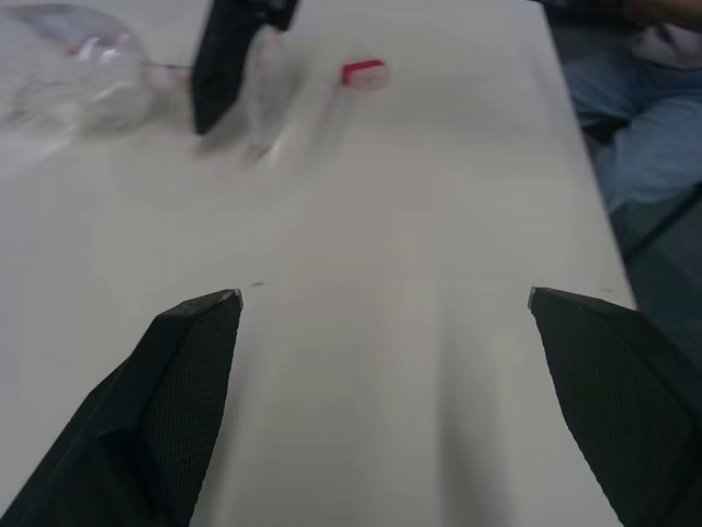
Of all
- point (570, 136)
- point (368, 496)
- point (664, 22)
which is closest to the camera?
point (368, 496)

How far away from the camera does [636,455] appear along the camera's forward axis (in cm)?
6.6

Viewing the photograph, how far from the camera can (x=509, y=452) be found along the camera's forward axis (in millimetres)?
150

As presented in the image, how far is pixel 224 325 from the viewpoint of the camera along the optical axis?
0.092 meters

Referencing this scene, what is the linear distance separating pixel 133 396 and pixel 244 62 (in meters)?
0.226

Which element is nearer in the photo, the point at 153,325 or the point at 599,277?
the point at 153,325

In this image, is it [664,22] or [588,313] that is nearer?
[588,313]

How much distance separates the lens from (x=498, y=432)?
0.509 feet

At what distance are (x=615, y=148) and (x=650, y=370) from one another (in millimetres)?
1035

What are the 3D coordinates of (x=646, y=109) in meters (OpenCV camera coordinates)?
(0.644, -0.342, 0.920)

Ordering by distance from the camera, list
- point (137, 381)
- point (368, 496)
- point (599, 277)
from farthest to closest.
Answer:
point (599, 277) > point (368, 496) > point (137, 381)

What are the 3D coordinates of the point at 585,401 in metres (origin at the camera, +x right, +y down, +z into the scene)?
(0.044, 0.025, 0.079)

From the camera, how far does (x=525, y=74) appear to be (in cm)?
35.8

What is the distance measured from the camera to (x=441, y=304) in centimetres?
19.2

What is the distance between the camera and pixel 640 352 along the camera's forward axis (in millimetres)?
67

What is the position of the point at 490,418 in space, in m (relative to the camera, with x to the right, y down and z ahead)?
(0.052, 0.057, 0.159)

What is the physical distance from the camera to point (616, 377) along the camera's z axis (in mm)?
70

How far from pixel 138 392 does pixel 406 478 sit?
4.43 inches

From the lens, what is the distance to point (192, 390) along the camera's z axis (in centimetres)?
7.2

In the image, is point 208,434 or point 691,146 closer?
point 208,434

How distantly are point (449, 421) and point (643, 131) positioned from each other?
1.005 metres

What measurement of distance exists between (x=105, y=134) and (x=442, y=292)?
0.222 m
